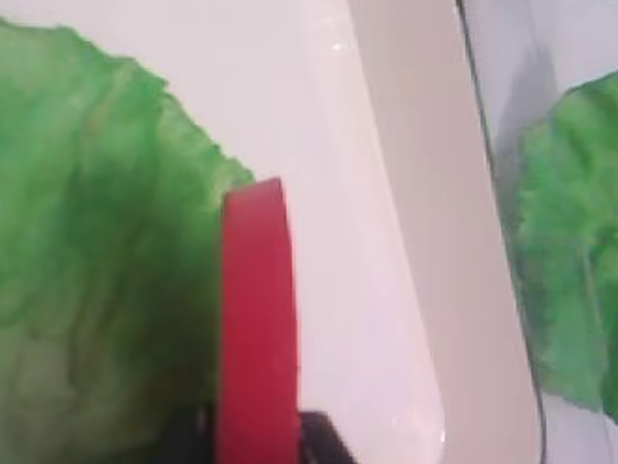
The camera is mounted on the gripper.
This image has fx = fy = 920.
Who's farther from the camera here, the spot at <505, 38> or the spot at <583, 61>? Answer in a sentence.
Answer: The spot at <583, 61> is the farther one.
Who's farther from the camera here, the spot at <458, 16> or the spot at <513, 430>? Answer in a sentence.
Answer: The spot at <513, 430> is the farther one.
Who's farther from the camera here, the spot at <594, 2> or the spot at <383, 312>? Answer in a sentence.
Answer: The spot at <594, 2> is the farther one.
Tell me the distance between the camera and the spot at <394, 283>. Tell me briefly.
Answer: Somewhere near 23.2 centimetres.
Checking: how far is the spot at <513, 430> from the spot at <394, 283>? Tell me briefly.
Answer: Roughly 5.1 centimetres.
